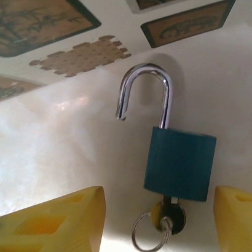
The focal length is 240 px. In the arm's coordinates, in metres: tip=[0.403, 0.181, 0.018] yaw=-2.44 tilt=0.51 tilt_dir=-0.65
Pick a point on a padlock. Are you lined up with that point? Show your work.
Padlock: pixel (180, 163)
Spot straight below the gripper: (159, 198)
Gap right in the image ~ 0.008 m
Gap up in the image ~ 0.014 m
Image right, in the arm's axes = (cos(yaw), sin(yaw)) = (cos(-2.44), sin(-2.44)) = (-0.764, -0.645)
Image up, in the arm's axes = (-sin(yaw), cos(yaw)) = (0.645, -0.764)
Move = gap right * image right + gap up * image up = 0.008 * (-0.764, -0.645) + 0.014 * (0.645, -0.764) = (0.003, -0.016) m
Goal = tip + move = (0.403, 0.181) + (0.003, -0.016) = (0.406, 0.165) m
Distance to move = sqrt(0.003**2 + (-0.016)**2) = 0.016 m
Lined up (within 0.02 m)? 0.016 < 0.02, so yes
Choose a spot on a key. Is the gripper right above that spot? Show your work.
Key: pixel (169, 210)
Spot straight below the gripper: (159, 198)
Gap right in the image ~ 0.004 m
Gap up in the image ~ -0.005 m
Image right, in the arm's axes = (cos(yaw), sin(yaw)) = (cos(-2.44), sin(-2.44)) = (-0.764, -0.645)
Image up, in the arm's axes = (-sin(yaw), cos(yaw)) = (0.645, -0.764)
Move = gap right * image right + gap up * image up = 0.004 * (-0.764, -0.645) + (-0.005) * (0.645, -0.764) = (-0.006, 0.001) m
Goal = tip + move = (0.403, 0.181) + (-0.006, 0.001) = (0.397, 0.182) m
Distance to move = sqrt((-0.006)**2 + 0.001**2) = 0.006 m
Lined up (within 0.02 m)? 0.006 < 0.02, so yes
